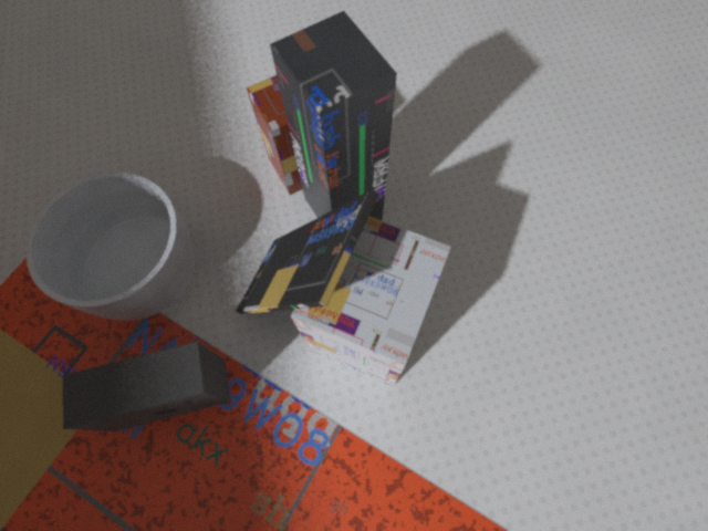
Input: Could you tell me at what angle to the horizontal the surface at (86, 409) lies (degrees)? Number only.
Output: 0
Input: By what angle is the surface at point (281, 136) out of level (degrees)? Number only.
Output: 90
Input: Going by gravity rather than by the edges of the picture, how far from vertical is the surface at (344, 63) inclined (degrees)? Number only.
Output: 90
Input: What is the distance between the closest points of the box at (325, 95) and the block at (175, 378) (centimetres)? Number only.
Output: 11.5
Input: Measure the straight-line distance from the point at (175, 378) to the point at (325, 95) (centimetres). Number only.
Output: 17.4
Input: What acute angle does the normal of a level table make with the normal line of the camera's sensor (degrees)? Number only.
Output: 22
